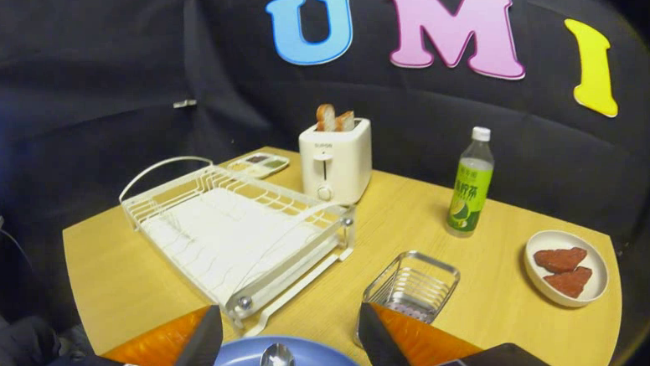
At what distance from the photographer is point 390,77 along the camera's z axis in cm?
66.6

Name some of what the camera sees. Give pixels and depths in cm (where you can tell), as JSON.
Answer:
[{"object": "wooden table", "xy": [119, 281], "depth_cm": 31.3}, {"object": "green bottle", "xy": [471, 182], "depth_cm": 39.7}, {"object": "small tray", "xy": [263, 162], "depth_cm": 77.5}, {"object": "white dish rack", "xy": [235, 239], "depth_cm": 43.8}, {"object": "small white dish", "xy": [567, 268]}, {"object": "wire basket", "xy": [411, 286]}]

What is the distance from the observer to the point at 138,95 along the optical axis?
82.1 centimetres

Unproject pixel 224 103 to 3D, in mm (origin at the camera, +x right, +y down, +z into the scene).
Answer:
(-398, -379, 1024)

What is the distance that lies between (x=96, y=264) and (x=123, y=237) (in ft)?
0.336

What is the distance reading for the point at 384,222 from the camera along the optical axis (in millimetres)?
500

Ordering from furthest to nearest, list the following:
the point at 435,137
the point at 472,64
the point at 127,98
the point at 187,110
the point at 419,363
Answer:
1. the point at 187,110
2. the point at 127,98
3. the point at 435,137
4. the point at 472,64
5. the point at 419,363

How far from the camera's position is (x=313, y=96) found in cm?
81.4

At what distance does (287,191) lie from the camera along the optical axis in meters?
0.477

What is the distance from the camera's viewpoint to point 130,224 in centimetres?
49.1

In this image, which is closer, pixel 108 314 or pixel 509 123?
pixel 108 314

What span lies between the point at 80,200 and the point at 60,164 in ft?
0.579

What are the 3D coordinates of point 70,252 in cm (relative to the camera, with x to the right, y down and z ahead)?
(-52.0, 15.7, 36.4)

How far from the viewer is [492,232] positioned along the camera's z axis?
1.467 ft

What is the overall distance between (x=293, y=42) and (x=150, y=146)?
2.324ft

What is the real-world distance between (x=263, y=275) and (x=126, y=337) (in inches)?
8.29

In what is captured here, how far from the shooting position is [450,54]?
1.826ft

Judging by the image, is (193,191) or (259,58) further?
(259,58)
